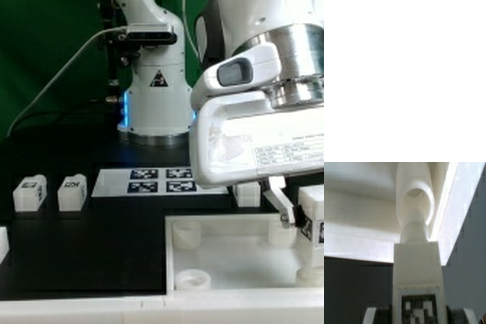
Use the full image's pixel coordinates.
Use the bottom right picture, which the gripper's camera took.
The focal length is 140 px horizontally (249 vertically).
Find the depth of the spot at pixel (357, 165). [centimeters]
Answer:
about 12.7 cm
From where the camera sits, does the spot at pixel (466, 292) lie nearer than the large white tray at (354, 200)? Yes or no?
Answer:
no
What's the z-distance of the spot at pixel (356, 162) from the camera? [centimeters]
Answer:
about 12.6 cm
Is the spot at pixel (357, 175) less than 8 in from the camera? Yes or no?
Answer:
yes
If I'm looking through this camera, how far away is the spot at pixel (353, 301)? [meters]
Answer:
about 0.238 m
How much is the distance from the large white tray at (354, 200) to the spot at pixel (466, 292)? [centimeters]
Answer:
about 20.1 cm
